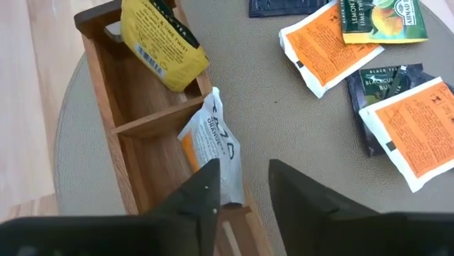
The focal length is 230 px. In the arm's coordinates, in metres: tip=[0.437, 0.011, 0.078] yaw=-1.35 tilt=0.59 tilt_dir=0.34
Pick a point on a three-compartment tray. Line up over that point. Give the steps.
Three-compartment tray: pixel (124, 117)
Where the gripper would land: (245, 174)
Gap right in the picture ≈ -0.093 m
Gap up in the picture ≈ 0.042 m
Picture right, in the arm's axes = (cos(yaw), sin(yaw)) = (cos(-1.35), sin(-1.35)) = (0.219, -0.976)
Picture up, in the arm's axes = (-sin(yaw), cos(yaw)) = (0.976, 0.219)
Move = gap right × picture right + gap up × picture up = -0.093 × (0.219, -0.976) + 0.042 × (0.976, 0.219) = (0.021, 0.100) m
New position = tip + move = (0.437, 0.011) + (0.021, 0.100) = (0.458, 0.111) m
Distance to move = √(0.021² + 0.100²) = 0.102 m
Lined up already (within 0.02 m)? 0.102 ≥ 0.02, so no
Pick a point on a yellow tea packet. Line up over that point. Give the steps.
Yellow tea packet: pixel (162, 44)
Where the gripper would land: (245, 174)
Gap right in the picture ≈ -0.053 m
Gap up in the picture ≈ 0.080 m
Picture right, in the arm's axes = (cos(yaw), sin(yaw)) = (cos(-1.35), sin(-1.35)) = (0.219, -0.976)
Picture up, in the arm's axes = (-sin(yaw), cos(yaw)) = (0.976, 0.219)
Move = gap right × picture right + gap up × picture up = -0.053 × (0.219, -0.976) + 0.080 × (0.976, 0.219) = (0.066, 0.069) m
New position = tip + move = (0.437, 0.011) + (0.066, 0.069) = (0.503, 0.080) m
Distance to move = √(0.066² + 0.069²) = 0.095 m
Lined up already (within 0.02 m)? 0.095 ≥ 0.02, so no
